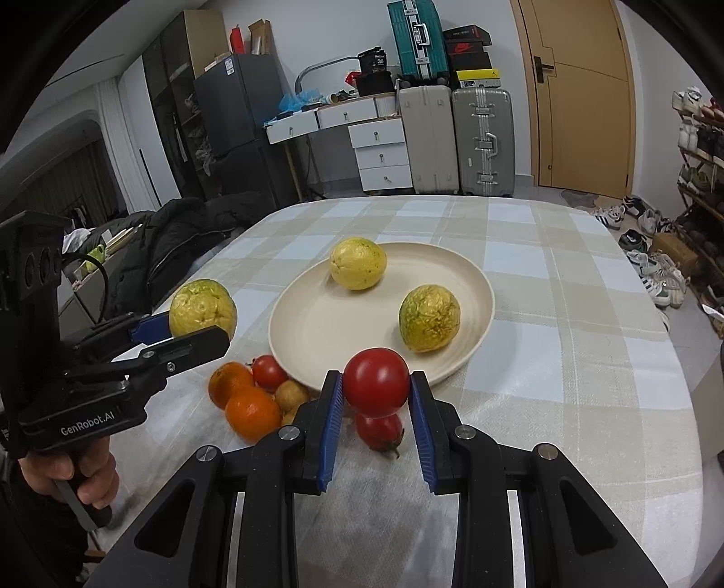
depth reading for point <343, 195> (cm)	203.8
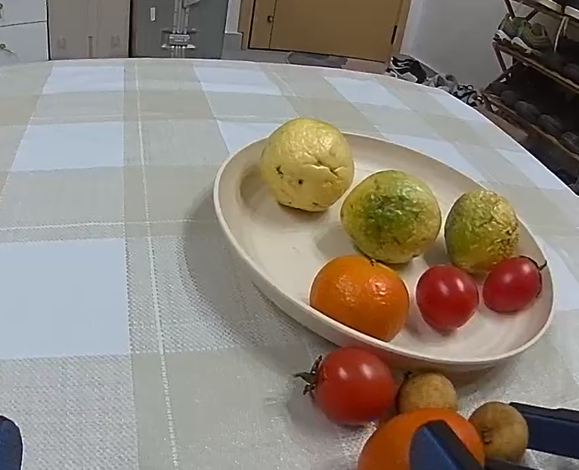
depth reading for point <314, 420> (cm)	16.7
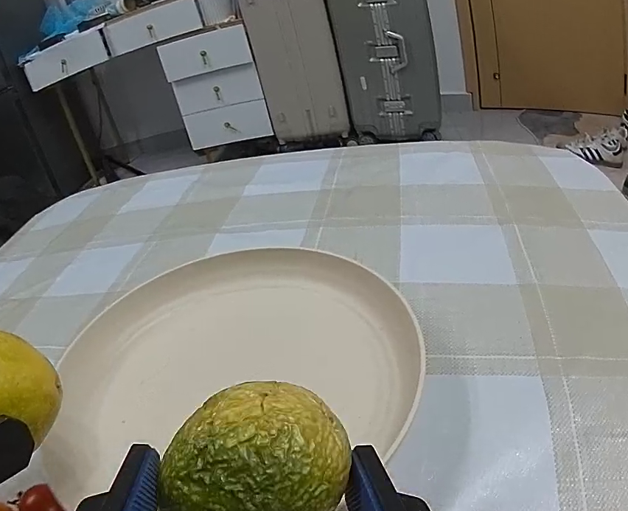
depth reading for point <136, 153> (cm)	223.9
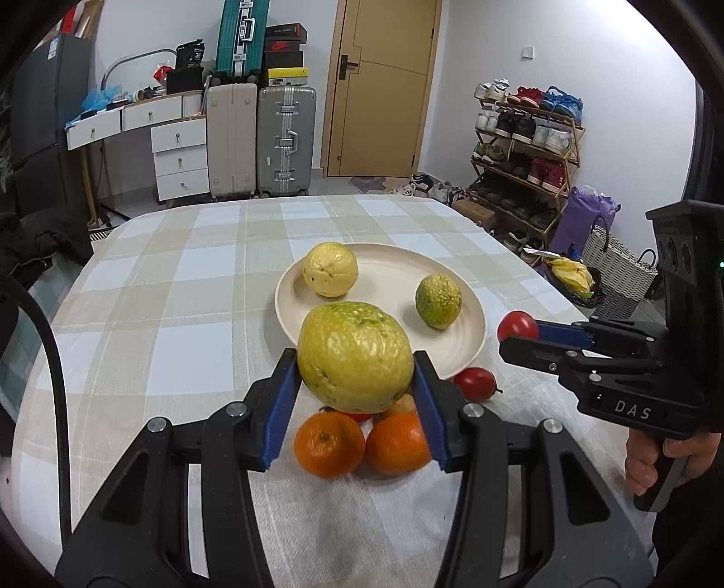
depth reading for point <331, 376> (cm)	9.5
